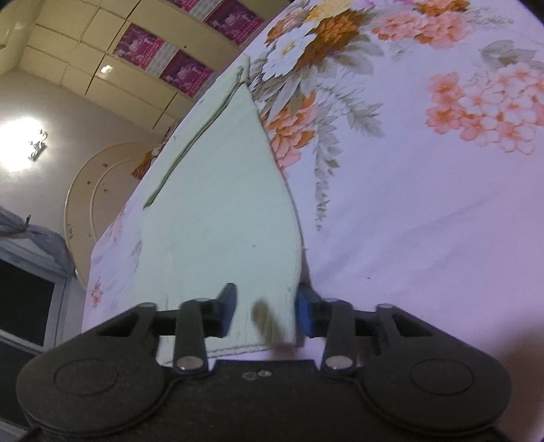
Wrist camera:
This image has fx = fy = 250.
Query: So how far away from us is pixel 113,185 in this picture? Use a full sentence.
Result: The z-distance from the camera to pixel 113,185 is 174.4 centimetres.
Query: Who's closer to the camera, pixel 441,313 or pixel 300,254? Use a full sentence.
Result: Between pixel 441,313 and pixel 300,254, the one that comes first in depth is pixel 441,313.
Query: Which is nearest the camera out of pixel 56,304 and pixel 431,312? Use a full sentence.
Result: Between pixel 56,304 and pixel 431,312, the one that comes first in depth is pixel 431,312.
Query: How far does the camera sit from pixel 173,105? Use a full sentence.
Result: Pixel 173,105 sits 239.4 centimetres from the camera.
Query: Is the gap between the camera and pixel 429,60 smaller than 9 centimetres? Answer yes or no.
Result: No
Query: how far away is pixel 56,304 from pixel 441,313
Tell me briefly.
Result: Straight-line distance, pixel 441,313 to pixel 56,304: 174.6 centimetres.
